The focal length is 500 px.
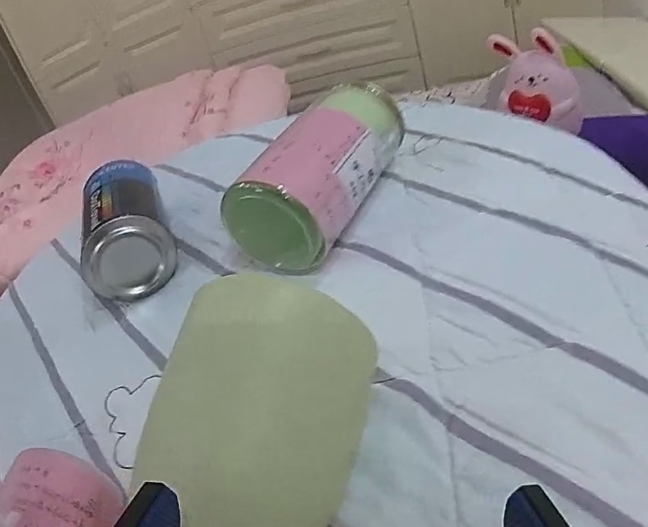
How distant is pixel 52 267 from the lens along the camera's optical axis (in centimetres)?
41.3

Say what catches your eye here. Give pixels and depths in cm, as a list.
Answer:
- pale green cup [259,447]: 14.3 cm
- round table [512,373]: 20.1 cm

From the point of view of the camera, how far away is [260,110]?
1.279 meters

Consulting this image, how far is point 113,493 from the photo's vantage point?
18.3cm

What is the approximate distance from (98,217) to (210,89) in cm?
120.5

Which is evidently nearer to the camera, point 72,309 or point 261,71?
point 72,309

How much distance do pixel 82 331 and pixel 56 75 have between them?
2.080 metres

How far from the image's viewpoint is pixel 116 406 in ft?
0.839

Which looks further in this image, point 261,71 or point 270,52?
point 270,52

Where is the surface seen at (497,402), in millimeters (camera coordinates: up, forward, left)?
(-55, 193, -71)

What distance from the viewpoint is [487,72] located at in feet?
6.205

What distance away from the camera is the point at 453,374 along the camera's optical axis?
0.210m

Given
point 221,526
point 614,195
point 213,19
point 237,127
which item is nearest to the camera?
point 221,526

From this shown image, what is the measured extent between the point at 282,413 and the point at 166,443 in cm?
3.9

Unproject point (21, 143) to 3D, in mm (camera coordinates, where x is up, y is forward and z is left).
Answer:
(935, 3028, 2093)

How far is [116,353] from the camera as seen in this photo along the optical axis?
11.48 inches

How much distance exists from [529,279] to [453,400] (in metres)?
0.082

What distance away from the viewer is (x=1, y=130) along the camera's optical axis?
2.849 meters
